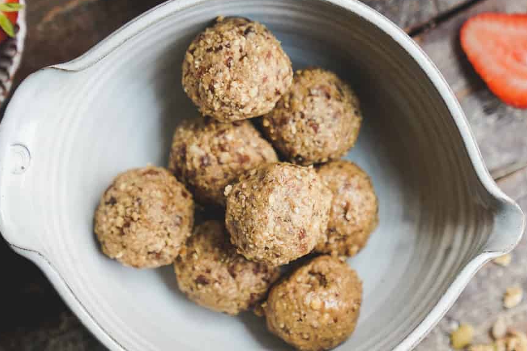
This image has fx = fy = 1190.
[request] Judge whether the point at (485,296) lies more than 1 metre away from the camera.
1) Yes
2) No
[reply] 2)
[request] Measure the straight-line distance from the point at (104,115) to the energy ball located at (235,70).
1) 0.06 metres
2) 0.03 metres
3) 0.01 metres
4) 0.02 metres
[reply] 1)
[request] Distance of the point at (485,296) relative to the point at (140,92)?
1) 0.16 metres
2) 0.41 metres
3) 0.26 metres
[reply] 1)
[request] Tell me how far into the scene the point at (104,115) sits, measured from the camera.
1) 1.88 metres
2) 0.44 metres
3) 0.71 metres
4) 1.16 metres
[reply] 2)
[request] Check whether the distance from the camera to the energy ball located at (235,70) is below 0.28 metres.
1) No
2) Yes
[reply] 1)
